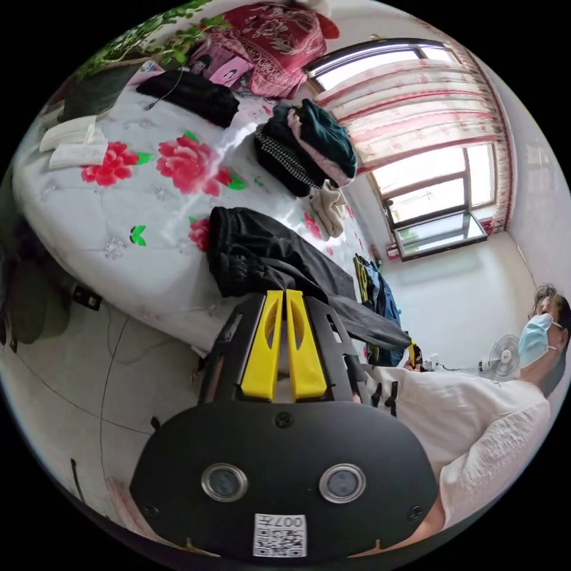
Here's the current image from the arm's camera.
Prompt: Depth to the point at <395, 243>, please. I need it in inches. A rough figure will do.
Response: 105 inches, roughly.

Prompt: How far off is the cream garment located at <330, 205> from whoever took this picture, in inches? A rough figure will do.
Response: 35 inches.

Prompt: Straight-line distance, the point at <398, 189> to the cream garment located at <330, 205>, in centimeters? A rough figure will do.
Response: Roughly 239 centimeters in a straight line.

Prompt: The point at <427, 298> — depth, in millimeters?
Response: Its depth is about 2288 millimeters.

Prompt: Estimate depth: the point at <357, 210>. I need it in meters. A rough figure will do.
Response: Estimated at 2.47 meters.

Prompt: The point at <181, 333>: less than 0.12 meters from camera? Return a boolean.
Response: false

